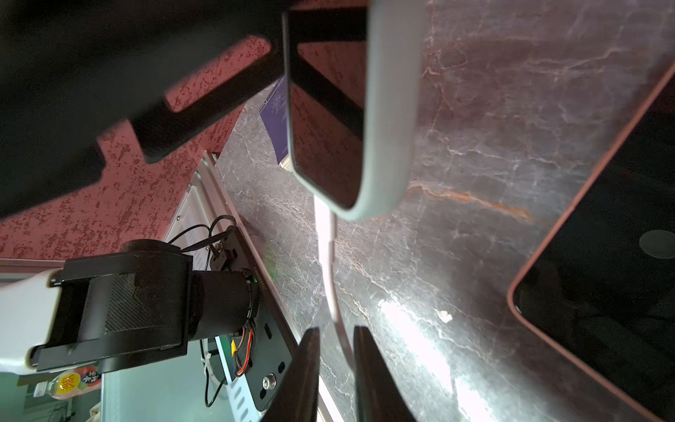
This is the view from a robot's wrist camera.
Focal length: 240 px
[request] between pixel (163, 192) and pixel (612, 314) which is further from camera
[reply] pixel (163, 192)
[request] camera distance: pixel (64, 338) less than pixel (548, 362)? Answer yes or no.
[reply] No
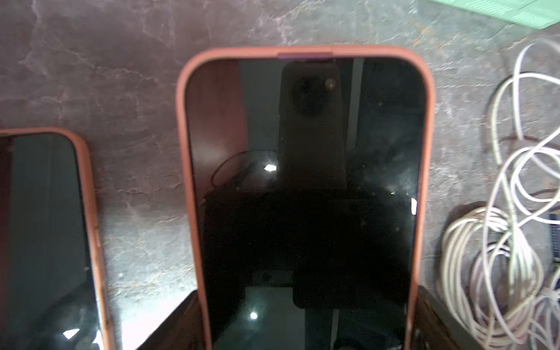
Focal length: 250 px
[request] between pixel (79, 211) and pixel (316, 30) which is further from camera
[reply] pixel (316, 30)
